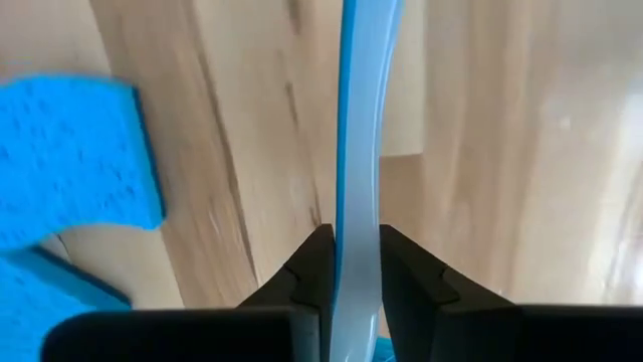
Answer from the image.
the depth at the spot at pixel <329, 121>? 6.3 in
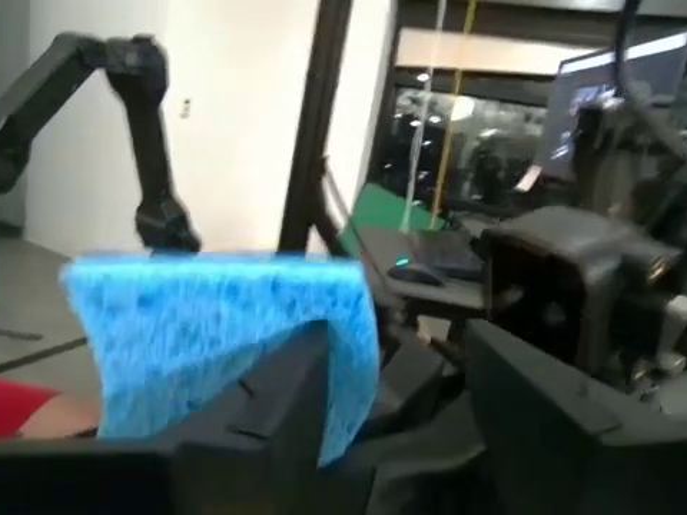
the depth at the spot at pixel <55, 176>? 126.1 in
